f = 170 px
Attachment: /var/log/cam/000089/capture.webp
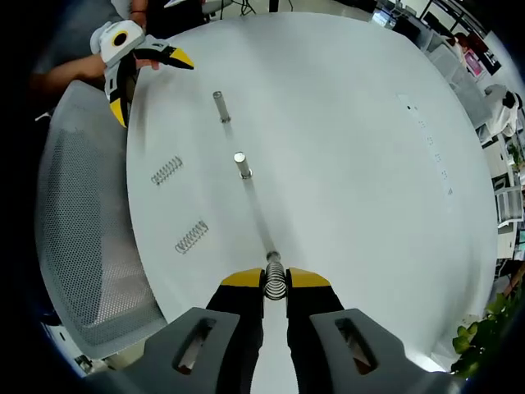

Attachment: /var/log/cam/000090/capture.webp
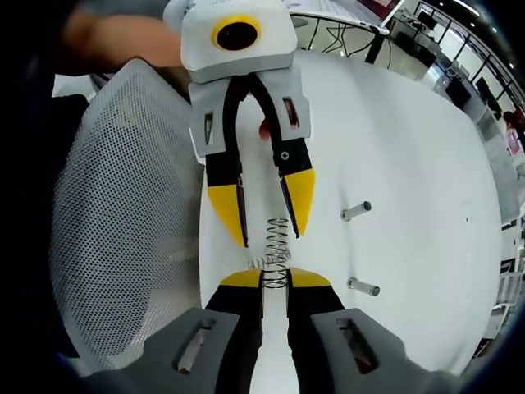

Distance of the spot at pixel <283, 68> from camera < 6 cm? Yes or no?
No
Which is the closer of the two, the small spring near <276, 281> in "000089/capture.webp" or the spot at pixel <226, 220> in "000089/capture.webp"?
The small spring near <276, 281> in "000089/capture.webp"
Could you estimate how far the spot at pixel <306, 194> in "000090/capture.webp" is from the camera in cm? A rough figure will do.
11 cm
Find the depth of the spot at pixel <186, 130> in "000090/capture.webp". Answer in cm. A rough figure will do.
23 cm
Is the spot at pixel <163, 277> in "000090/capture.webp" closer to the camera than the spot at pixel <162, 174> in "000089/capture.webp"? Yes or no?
Yes
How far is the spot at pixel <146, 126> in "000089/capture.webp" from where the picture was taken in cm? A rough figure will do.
24 cm
